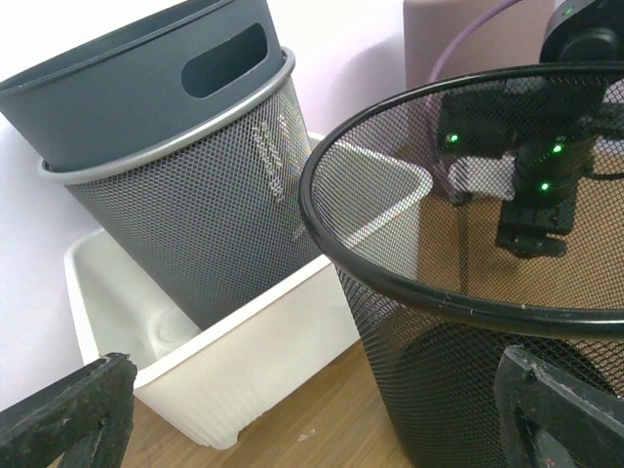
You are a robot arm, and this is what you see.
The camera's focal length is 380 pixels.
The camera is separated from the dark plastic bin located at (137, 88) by 23 cm.
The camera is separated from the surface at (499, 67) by 55 cm.
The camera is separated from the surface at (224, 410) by 33 cm.
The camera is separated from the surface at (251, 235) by 31 cm.
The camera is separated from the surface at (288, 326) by 33 cm.
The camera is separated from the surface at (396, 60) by 79 cm.
